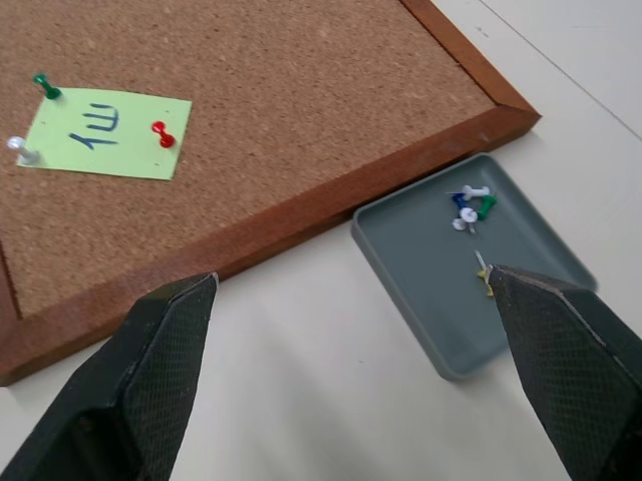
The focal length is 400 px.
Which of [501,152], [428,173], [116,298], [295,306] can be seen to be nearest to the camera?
[116,298]

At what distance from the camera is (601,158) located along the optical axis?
0.24m

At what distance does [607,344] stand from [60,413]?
82 mm

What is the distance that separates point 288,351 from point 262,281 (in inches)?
1.37

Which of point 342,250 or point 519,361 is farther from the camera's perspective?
point 342,250

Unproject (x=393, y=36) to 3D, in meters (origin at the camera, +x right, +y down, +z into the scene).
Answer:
(0.048, -0.128, 0.245)

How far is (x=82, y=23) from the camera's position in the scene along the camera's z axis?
22.7 cm

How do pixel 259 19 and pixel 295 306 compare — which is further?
pixel 259 19

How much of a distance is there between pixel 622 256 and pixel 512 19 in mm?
189

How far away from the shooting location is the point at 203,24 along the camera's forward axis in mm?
234

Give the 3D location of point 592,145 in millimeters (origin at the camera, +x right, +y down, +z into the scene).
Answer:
(175, -61, 247)

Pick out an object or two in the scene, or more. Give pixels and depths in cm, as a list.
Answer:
- red pushpin (161, 133): 18.9 cm

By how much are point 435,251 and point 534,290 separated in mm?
121

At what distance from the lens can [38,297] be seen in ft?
0.54

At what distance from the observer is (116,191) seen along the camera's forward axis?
7.31 inches

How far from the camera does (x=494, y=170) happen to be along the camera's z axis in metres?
0.22

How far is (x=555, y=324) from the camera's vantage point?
73 mm

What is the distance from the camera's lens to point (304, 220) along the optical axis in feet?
0.61
